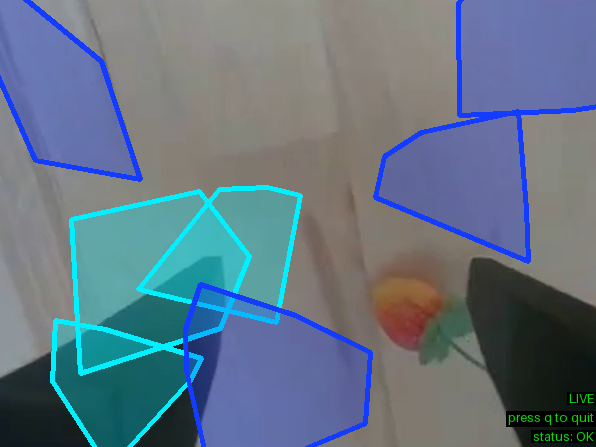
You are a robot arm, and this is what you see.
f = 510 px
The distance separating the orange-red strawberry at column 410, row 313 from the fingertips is 60 millimetres.
